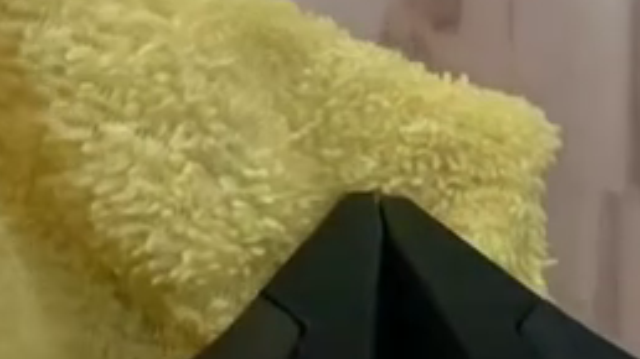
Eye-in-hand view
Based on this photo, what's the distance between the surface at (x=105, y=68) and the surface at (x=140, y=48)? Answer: roughly 0.5 centimeters
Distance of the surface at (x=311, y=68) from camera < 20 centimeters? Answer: yes
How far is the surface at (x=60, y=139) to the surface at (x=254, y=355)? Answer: roughly 4.0 centimeters
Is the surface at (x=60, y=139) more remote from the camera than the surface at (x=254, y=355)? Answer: yes
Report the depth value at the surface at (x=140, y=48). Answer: roughly 9.7 centimeters
